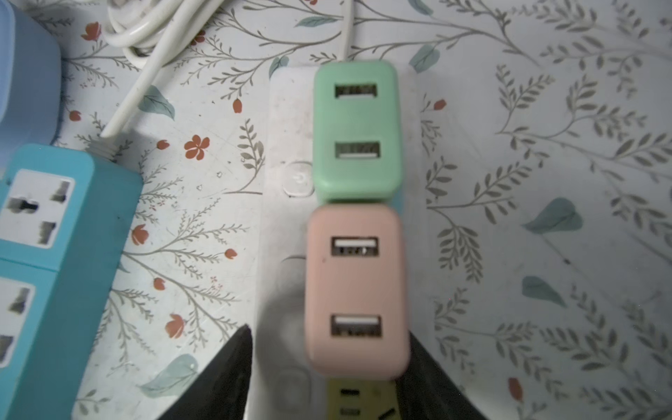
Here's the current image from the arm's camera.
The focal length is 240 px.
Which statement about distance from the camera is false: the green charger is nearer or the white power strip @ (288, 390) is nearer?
The white power strip is nearer
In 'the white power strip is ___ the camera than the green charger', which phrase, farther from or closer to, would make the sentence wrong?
Closer to
